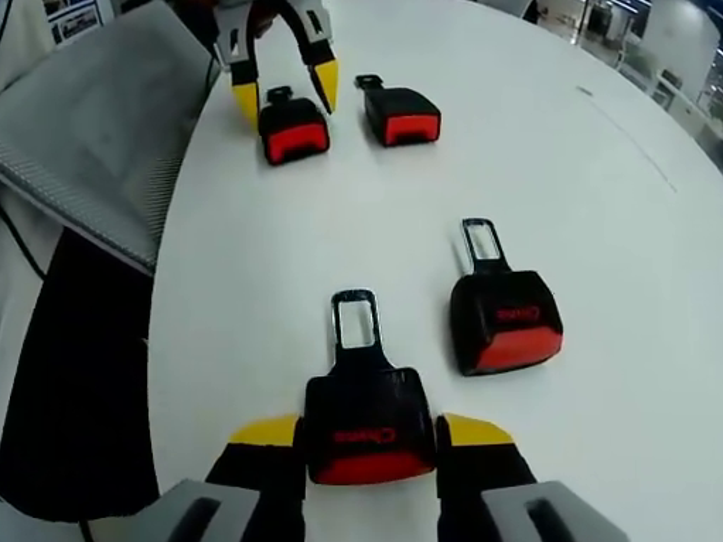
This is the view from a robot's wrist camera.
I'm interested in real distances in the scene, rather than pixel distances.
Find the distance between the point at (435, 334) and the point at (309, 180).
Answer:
About 5.8 inches
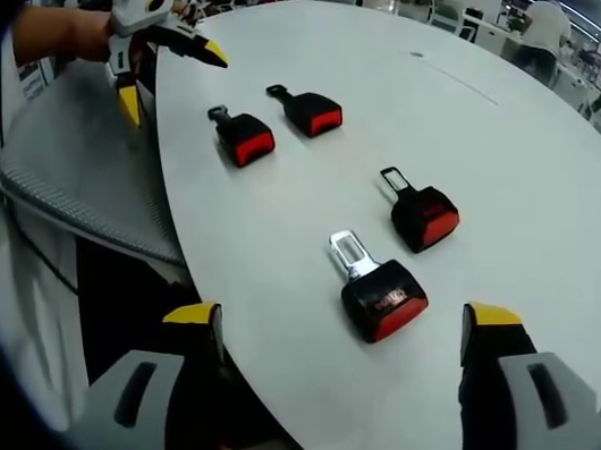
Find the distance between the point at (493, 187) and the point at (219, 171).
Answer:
About 13.5 inches
